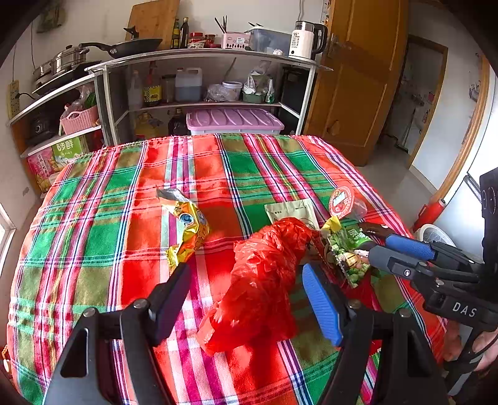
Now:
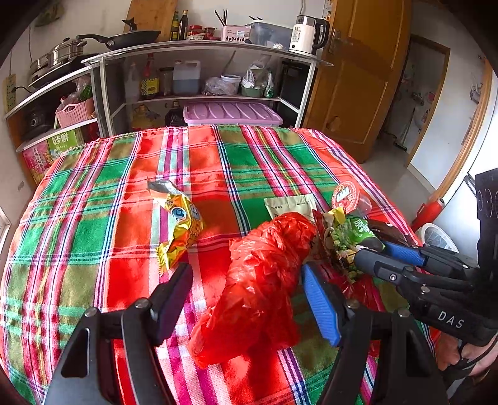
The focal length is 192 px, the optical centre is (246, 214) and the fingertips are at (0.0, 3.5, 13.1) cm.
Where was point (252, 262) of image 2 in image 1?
[254, 261]
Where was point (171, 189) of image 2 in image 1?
[178, 196]
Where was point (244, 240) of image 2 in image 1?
[247, 242]
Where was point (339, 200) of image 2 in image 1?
[336, 205]
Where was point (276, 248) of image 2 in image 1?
[276, 248]
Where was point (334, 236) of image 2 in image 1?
[331, 241]
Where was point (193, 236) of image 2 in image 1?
[200, 239]
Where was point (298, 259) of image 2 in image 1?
[295, 258]
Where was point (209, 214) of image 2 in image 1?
[214, 219]
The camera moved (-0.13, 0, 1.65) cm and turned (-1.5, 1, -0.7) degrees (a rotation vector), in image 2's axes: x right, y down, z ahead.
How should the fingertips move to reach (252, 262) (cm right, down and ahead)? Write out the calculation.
In image 1: (254, 261)
Lens distortion: small
Without the rotation = (254, 261) rotated by (1.5, -1, 0.7) degrees = (250, 256)
Shift in y = 256 - 262 = -6 px, too small to triangulate
Depth by eye ~ 10.6 cm
Right of the camera = (x - centre x) * depth / focal length = (252 - 246) * 10.6 / 192 = 0.3 cm
Down from the camera = (y - centre y) * depth / focal length = (262 - 214) * 10.6 / 192 = 2.6 cm
From the fingertips = (right, down, depth) - fingertips = (0.3, 2.6, 10.6) - (0.0, 3.5, 13.1) = (0.3, -0.9, -2.5) cm
Would closing now pinch that exact spot? maybe
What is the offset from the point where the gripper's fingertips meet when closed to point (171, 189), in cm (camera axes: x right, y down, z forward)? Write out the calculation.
In image 1: (178, 196)
Lens distortion: small
Without the rotation = (178, 196) rotated by (1.5, -1, 0.7) degrees = (174, 190)
Shift in x = 174 - 171 = 3 px, too small to triangulate
Depth by eye ~ 15.9 cm
Right of the camera ~ -6.6 cm
Down from the camera ~ -2.2 cm
From the fingertips = (right, down, depth) - fingertips = (-6.6, -2.2, 15.9) - (0.0, 3.5, 13.1) = (-6.6, -5.7, 2.8) cm
Would closing now pinch that exact spot? no
